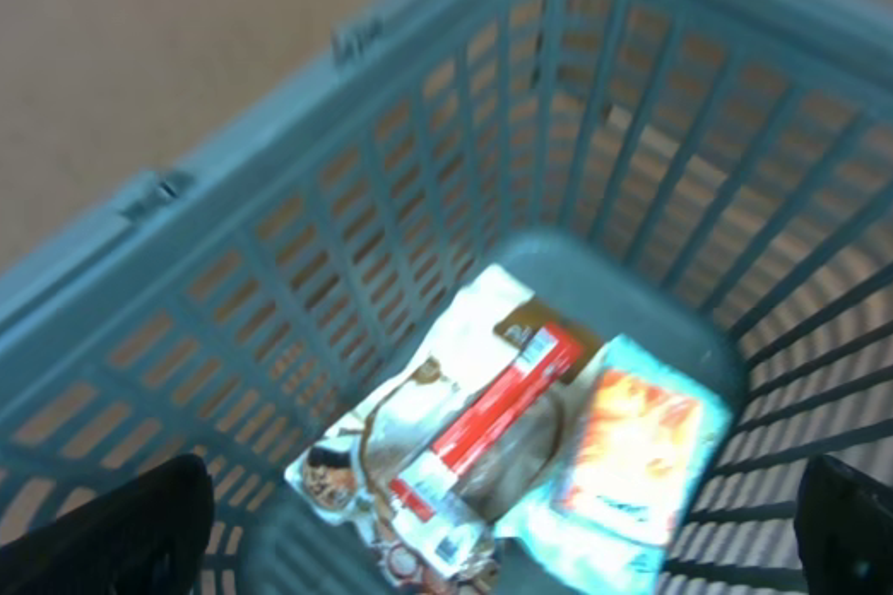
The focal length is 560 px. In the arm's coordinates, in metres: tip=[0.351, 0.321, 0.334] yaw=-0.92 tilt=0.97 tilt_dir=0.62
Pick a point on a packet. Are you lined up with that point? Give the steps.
Packet: pixel (594, 520)
Spot straight below the gripper: (473, 566)
Error right in the picture ~ 0.056 m
Error up in the picture ~ 0.015 m
Picture right, in the arm's axes = (cos(yaw), sin(yaw)) = (cos(-0.92), sin(-0.92)) = (0.606, -0.796)
Picture up, in the arm's axes = (-sin(yaw), cos(yaw)) = (0.796, 0.606)
Move = error right * picture right + error up * picture up = 0.056 * (0.606, -0.796) + 0.015 * (0.796, 0.606) = (0.046, -0.035) m
Goal = tip + move = (0.351, 0.321) + (0.046, -0.035) = (0.397, 0.286) m
Distance to move = sqrt(0.046**2 + (-0.035)**2) = 0.058 m
Lined up (within 0.02 m)? 0.058 >= 0.02, so no
